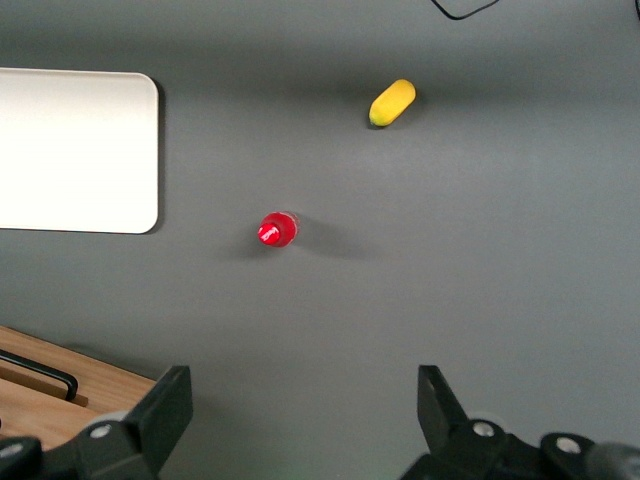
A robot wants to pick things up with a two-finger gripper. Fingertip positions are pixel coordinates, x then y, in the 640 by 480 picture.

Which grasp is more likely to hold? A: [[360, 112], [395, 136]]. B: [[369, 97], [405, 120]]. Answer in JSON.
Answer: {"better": "B", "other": "slips"}

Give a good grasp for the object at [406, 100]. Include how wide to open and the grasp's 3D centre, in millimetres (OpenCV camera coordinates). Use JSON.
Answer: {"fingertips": [[377, 91], [404, 119]], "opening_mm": 63, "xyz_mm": [108, -219, 625]}

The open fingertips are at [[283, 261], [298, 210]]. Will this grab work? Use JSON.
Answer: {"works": false, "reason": "slips"}

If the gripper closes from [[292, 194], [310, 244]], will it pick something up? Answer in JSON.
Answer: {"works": false, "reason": "misses"}

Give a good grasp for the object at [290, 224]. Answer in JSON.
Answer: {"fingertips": [[269, 257], [282, 206]]}

